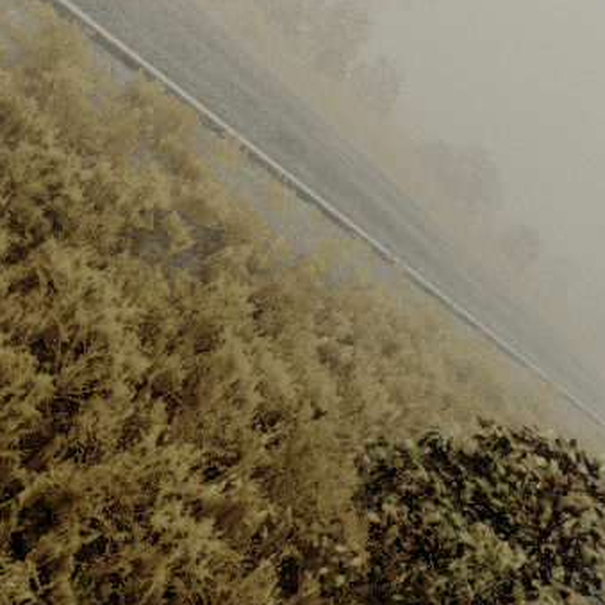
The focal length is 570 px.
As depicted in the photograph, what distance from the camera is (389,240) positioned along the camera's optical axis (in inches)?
488

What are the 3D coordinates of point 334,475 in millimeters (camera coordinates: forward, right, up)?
(4537, 230, -1245)

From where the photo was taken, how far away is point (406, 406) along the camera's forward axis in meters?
7.01

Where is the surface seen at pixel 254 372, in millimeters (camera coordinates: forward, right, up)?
(5128, -427, -568)

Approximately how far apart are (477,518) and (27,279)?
3.52 meters

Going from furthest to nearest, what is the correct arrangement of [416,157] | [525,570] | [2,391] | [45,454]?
[416,157] → [525,570] → [45,454] → [2,391]

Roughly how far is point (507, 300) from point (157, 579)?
1885 cm

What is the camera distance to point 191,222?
6172 millimetres

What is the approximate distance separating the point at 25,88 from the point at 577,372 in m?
21.6

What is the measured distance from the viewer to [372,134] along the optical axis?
2240 cm

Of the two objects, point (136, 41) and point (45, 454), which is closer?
point (45, 454)

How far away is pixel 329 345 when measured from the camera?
270 inches

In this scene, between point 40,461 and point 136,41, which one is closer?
point 40,461

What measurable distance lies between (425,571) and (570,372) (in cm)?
1816

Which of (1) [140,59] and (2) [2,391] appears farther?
(1) [140,59]

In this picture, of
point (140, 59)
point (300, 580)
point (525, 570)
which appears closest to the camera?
point (525, 570)

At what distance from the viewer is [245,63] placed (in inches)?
490

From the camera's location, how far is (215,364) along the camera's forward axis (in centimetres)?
448

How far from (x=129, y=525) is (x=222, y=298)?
7.18ft

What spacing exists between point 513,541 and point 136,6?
29.5 feet

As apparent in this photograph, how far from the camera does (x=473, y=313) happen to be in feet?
47.4

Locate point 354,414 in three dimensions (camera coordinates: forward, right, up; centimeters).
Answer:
(625, 53, -112)
